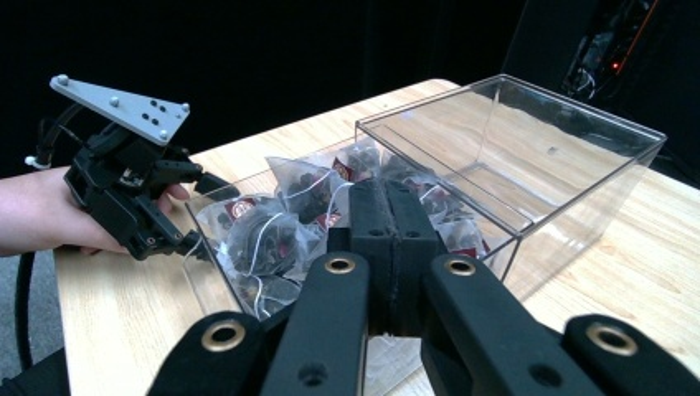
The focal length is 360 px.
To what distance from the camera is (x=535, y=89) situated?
347mm

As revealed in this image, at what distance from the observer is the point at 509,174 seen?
418 millimetres

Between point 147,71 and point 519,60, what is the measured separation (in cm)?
128.1

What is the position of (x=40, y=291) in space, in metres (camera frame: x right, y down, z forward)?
(-0.906, 0.271, 1.045)

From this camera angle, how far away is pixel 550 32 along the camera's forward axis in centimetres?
127.2

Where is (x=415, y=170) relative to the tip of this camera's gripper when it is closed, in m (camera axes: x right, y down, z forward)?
(0.036, -0.028, 0.132)

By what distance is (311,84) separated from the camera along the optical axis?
4.045 feet

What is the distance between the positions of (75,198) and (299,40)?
996 mm

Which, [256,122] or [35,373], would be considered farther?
[256,122]

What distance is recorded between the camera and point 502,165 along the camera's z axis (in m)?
0.420

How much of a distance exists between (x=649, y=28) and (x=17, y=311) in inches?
84.94

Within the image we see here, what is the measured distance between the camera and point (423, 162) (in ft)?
0.830

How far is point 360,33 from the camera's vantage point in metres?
1.236

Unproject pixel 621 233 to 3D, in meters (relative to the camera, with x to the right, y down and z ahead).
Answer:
(0.272, 0.034, 0.353)

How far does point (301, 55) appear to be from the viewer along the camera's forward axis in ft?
3.789

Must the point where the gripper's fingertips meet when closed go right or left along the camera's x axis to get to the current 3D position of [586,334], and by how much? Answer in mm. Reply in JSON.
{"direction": "right", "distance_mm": 29}

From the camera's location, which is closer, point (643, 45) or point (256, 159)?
point (256, 159)

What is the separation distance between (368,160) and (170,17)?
0.895m

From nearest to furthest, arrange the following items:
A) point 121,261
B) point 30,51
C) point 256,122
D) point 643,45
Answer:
point 121,261
point 30,51
point 256,122
point 643,45

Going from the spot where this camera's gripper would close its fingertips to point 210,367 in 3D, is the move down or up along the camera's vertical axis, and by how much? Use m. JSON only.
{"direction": "down", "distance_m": 0.016}

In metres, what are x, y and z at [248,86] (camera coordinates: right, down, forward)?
(-0.310, -0.349, 1.110)

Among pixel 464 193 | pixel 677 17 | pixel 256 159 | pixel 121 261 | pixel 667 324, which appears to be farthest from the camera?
pixel 677 17

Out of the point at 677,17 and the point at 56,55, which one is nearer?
the point at 56,55

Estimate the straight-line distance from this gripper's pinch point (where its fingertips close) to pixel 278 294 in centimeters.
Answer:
11.9

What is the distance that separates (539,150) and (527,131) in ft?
0.079

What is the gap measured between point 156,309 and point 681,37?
6.536 feet

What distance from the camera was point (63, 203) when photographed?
27.7 cm
